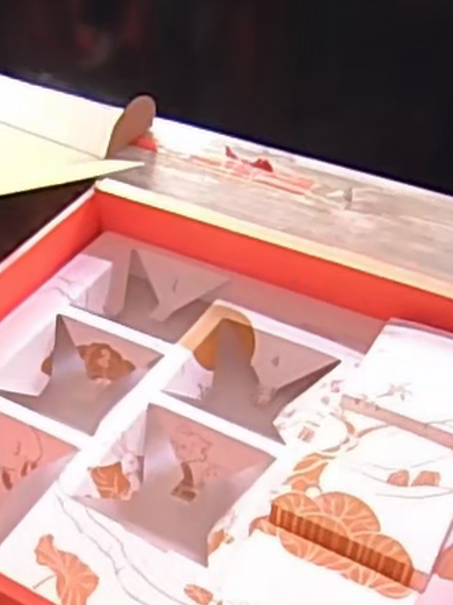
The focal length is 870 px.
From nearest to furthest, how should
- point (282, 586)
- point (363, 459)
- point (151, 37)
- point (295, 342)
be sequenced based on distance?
point (282, 586), point (363, 459), point (295, 342), point (151, 37)

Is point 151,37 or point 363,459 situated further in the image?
point 151,37

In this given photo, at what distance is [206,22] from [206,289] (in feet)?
5.060

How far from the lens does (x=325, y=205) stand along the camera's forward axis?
786 millimetres

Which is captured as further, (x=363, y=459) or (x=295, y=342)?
(x=295, y=342)

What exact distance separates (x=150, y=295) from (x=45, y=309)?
0.094 meters

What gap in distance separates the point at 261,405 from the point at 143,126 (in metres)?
0.385

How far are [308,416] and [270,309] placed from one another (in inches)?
4.31

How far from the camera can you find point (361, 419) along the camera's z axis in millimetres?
509

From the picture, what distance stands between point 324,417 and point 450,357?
9.6 centimetres

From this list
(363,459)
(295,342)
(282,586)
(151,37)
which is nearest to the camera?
(282,586)

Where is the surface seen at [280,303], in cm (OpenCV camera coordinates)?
(3.8, 0.1, 62.4)

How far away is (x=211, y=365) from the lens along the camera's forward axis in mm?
595

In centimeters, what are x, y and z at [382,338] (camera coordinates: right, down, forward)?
(10.0, 2.4, 57.3)

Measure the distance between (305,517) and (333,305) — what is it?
192 mm

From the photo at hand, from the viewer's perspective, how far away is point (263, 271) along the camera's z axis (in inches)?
25.05

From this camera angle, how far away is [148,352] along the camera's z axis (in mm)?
579

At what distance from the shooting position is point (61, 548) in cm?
44.3

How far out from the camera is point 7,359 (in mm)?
563

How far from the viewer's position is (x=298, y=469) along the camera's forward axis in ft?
1.584

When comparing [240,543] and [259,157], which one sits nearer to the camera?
[240,543]

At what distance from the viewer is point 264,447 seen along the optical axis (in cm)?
51.2

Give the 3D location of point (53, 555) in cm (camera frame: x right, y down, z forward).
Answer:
(-9.0, 13.3, 44.0)
